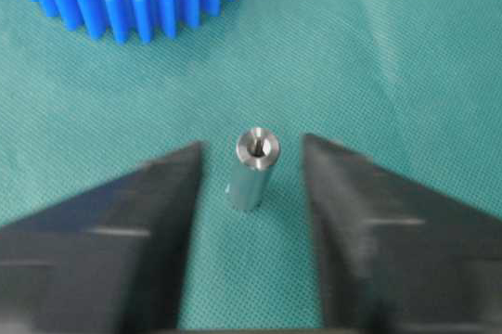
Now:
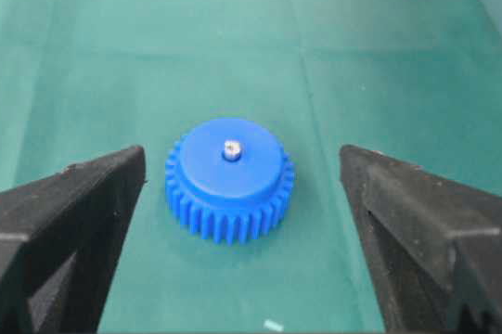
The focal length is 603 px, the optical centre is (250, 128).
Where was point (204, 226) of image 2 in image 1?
[87, 12]
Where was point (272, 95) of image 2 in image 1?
out of view
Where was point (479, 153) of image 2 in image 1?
out of view
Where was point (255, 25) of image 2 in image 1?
out of view
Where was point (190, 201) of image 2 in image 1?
out of view
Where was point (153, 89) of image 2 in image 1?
out of view
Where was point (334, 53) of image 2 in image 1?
out of view
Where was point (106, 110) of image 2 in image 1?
out of view
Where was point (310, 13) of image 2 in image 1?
out of view
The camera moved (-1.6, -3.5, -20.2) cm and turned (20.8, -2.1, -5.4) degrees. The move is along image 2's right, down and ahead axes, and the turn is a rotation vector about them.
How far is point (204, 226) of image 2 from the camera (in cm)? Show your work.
Same point in image 1: (87, 12)
Lens distortion: small
With the camera's turn undone = (87, 12) rotated by (-20.8, 2.1, 5.4) degrees = (113, 219)
Disparity in x = 113 - 204 = -91 px
Pixels from centre = 113 - 250 = -137 px
Depth = (focal length * move right - pixels from centre * move ahead) / disparity = (603 * (-1.6) - (-137) * (-20.2)) / (-91) = (-964.8 - 2767.4) / (-91) = -3732.2 / (-91) = 41.0 cm
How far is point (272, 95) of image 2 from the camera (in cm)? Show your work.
Same point in image 1: out of view, so can't triangulate
Depth by eye ~ 52.4 cm
